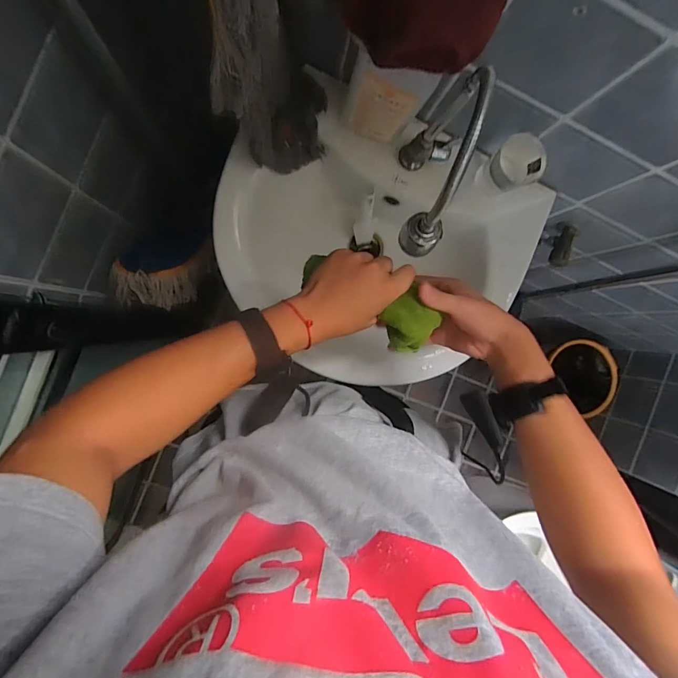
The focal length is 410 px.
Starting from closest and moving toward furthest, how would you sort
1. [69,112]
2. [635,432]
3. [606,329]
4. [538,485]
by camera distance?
[538,485] < [69,112] < [635,432] < [606,329]

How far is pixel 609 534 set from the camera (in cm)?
36.9

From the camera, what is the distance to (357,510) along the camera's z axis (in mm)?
272

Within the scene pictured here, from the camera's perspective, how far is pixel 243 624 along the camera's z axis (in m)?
0.18

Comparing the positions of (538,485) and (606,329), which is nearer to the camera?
(538,485)

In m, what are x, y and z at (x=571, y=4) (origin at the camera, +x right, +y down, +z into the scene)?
(0.225, -0.324, 0.395)

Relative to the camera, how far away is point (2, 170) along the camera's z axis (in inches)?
17.70

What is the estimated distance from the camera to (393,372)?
68.4 cm

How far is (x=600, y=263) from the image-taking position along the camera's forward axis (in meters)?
0.86

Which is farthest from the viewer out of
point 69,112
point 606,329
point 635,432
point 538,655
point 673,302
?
point 606,329

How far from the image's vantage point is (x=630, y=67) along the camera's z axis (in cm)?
43.3

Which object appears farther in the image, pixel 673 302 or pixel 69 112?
pixel 673 302

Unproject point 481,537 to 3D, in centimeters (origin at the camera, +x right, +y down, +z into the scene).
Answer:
(10.4, 14.5, 29.7)

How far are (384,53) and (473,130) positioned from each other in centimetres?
11.6

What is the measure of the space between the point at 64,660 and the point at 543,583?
257mm

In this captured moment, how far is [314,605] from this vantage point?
0.19 metres

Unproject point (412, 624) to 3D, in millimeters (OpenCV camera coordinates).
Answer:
(37, 143, 204)

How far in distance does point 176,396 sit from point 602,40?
0.55 m

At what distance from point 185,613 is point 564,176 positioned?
77.1cm

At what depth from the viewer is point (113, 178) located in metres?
0.67

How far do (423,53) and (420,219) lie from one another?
0.17 m

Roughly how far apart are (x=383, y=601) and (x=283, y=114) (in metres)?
0.63
